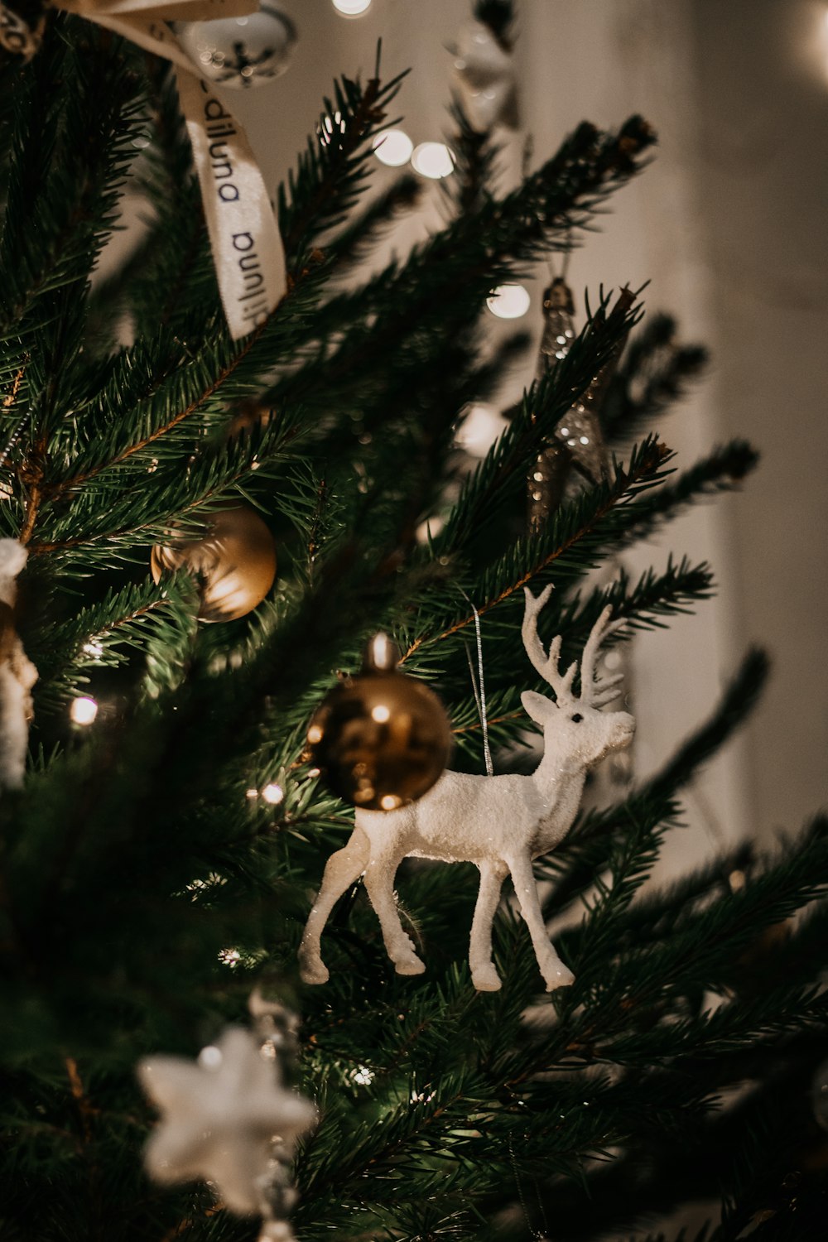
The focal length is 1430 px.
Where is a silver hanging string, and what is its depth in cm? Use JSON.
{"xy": [479, 683], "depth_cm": 47.1}
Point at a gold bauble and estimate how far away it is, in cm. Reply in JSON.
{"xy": [380, 735], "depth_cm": 37.9}
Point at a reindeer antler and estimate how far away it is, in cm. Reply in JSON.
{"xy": [537, 647], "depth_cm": 46.8}
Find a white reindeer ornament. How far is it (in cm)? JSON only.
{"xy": [485, 817], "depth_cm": 44.3}
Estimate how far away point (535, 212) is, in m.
0.449
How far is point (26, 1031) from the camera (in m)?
0.280
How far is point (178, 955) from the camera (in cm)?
29.2
